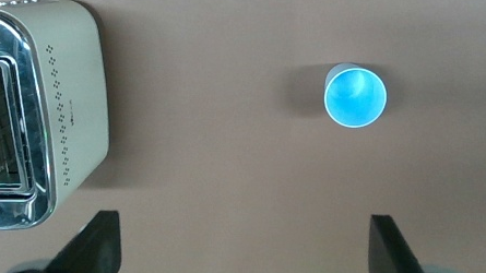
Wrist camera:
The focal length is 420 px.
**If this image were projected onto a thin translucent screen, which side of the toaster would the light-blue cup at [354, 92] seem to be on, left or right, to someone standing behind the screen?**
Left.

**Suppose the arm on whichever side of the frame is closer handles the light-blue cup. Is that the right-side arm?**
Yes.

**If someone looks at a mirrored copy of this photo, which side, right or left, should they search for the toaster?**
Right.

